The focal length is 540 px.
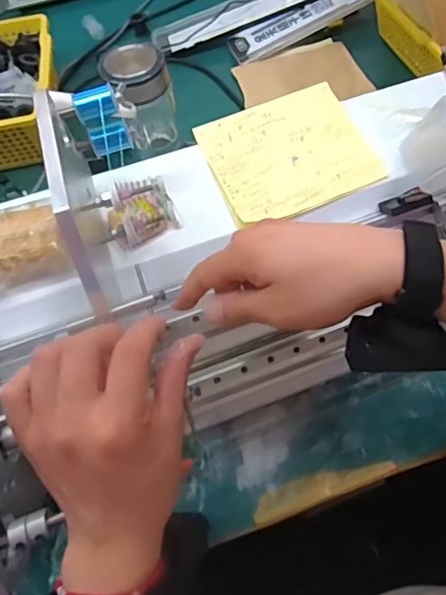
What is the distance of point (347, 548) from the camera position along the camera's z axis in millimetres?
690

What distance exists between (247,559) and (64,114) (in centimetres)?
53.8

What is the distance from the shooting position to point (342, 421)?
1.753 ft

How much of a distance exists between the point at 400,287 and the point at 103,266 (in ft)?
0.756

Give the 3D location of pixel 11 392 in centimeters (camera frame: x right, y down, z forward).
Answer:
(-12.3, 5.2, 35.0)

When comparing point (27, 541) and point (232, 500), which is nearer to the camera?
point (27, 541)

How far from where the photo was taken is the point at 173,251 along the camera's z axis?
48.0cm

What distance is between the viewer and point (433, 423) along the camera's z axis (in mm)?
518

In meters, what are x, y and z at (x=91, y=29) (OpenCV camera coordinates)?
(-0.222, -0.458, 0.888)

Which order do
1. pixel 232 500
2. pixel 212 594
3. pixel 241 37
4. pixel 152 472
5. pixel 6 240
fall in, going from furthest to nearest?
pixel 241 37 → pixel 212 594 → pixel 232 500 → pixel 6 240 → pixel 152 472

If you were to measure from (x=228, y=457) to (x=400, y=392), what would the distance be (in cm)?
17.8

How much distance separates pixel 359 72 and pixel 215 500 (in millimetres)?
609

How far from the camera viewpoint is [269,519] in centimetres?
50.9

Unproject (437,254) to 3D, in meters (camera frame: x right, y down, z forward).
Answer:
(0.133, -0.027, 0.316)

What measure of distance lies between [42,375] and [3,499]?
0.458 feet

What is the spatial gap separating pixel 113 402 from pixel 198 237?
19.6 cm

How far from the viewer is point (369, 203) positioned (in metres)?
0.494

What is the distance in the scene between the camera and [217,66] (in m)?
0.804

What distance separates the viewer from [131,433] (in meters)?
0.333

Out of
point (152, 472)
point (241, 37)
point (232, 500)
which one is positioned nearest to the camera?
point (152, 472)

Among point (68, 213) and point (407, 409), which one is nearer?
point (68, 213)

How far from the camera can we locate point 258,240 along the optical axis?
1.177 feet

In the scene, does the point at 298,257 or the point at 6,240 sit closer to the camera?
the point at 298,257
